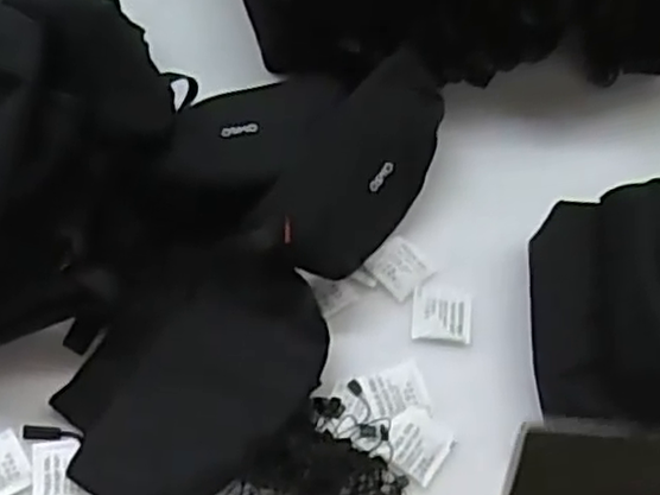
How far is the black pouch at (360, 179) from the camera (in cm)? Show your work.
Opposite edges: (437, 83), (289, 256)
Actual size ≈ 16.2 cm
Size in the image = sqrt((437 - 289)^2 + (256 - 83)^2) = 228 px
Focal length ≈ 830 px
Depth = focal length * actual size / size in the image = 830 * 16.2 / 228 = 59.0 cm
